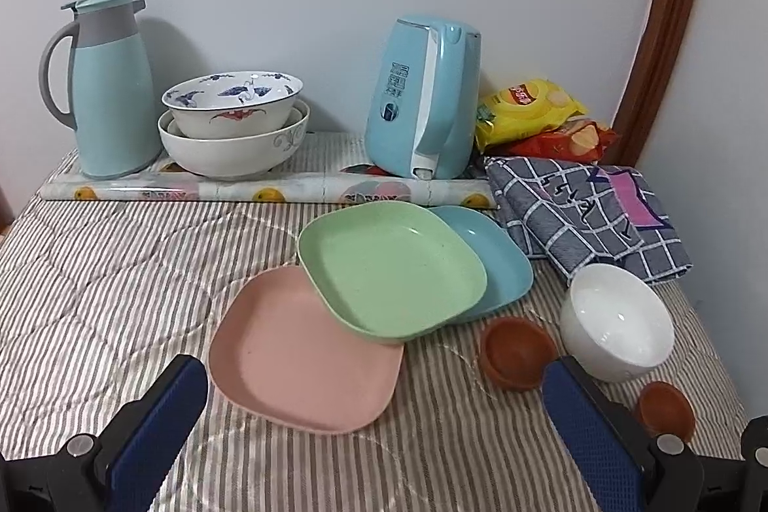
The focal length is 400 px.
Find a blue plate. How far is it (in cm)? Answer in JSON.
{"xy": [511, 278], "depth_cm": 38.9}
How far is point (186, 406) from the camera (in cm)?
9.2
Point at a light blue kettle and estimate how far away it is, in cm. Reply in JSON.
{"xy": [428, 56], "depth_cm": 41.6}
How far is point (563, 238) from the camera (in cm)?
38.3
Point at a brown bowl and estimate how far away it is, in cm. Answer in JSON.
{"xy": [515, 354], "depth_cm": 32.7}
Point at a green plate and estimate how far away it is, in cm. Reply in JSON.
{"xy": [388, 265], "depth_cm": 35.8}
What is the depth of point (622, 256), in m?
0.419
